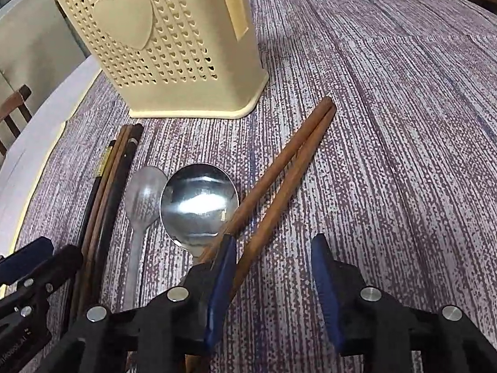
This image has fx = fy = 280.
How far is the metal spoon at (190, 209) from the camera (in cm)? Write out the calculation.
Physical size ≈ 4.7 cm
Opposite edges: (169, 236), (222, 170)
Size in the image = √((222 − 169)² + (236 − 170)²) = 85 px
Depth = focal length × physical size ÷ size in the image = 280 × 4.7 ÷ 85 = 15.5 cm
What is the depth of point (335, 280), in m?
0.082
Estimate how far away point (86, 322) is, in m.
0.056
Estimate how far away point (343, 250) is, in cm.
12.9
